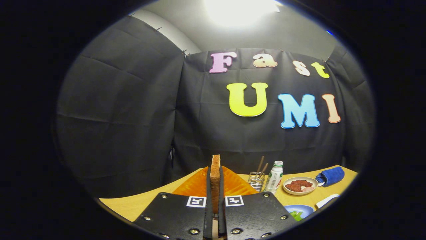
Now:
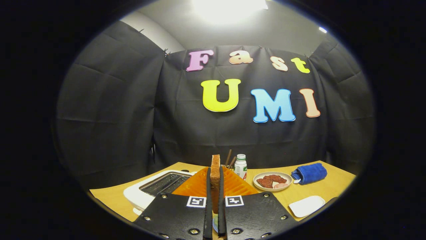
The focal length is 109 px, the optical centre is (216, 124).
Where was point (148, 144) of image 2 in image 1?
[168, 149]
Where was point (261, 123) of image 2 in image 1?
[288, 129]
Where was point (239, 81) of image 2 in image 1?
[266, 85]
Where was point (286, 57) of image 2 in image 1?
[306, 61]
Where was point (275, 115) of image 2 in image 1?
[301, 121]
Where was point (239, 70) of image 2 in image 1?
[264, 73]
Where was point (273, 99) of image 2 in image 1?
[299, 104]
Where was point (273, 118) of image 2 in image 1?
[300, 124]
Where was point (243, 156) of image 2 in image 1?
[281, 162]
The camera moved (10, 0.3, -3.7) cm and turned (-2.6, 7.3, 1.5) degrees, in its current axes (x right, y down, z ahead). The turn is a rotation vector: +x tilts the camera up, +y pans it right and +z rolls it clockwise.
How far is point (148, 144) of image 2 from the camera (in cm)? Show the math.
In image 1: (168, 149)
Lens distortion: too large to triangulate
Depth by eye ≈ 83.5 cm
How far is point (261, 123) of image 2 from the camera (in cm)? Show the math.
In image 1: (288, 129)
Lens distortion: too large to triangulate
Depth by eye ≈ 75.9 cm
